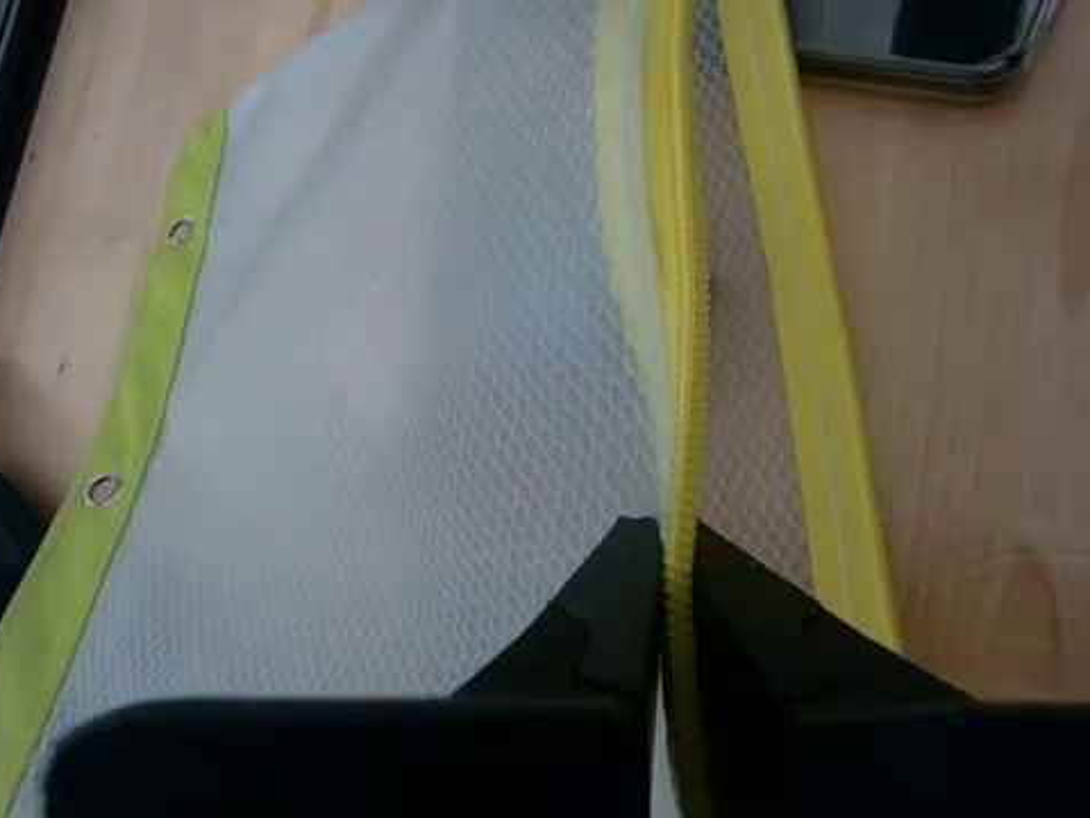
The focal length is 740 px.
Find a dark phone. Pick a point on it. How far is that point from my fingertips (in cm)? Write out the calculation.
Where the fingertips would meet: pixel (657, 544), depth: about 11.0 cm
Dark phone: pixel (918, 44), depth: about 17.7 cm
Forward = object depth - fingertip depth = 17.7 - 11.0 = 6.7 cm
Right of the fingertips: about 7.0 cm
Down from the fingertips: about -10.9 cm
Distance = sqrt(forward^2 + right^2 + down^2) = sqrt(6.7^2 + 7.0^2 + (-10.9)^2) = 14.6 cm
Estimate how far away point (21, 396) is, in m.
0.34
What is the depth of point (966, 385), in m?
0.16
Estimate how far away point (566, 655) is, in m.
0.06
